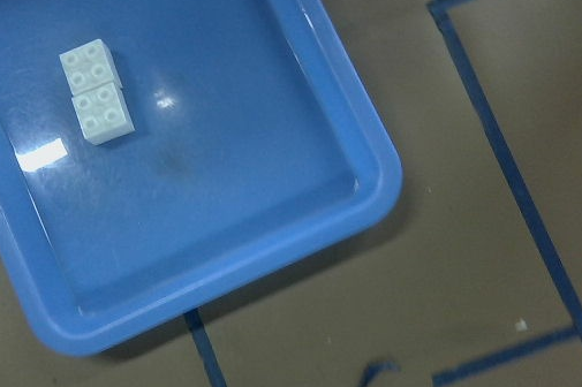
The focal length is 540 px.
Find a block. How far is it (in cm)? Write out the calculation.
Position in the image: (90, 67)
Endpoints: (67, 77), (113, 61)
Span in pixels = √((113 − 67)² + (77 − 61)²) = 49 px
True span ≈ 3.4 cm
Depth = focal length × true span ÷ span in pixels = 540 × 3.4 ÷ 49 = 37.5 cm
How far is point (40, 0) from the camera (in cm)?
40.6
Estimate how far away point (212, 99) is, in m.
0.386
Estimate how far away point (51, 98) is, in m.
0.399
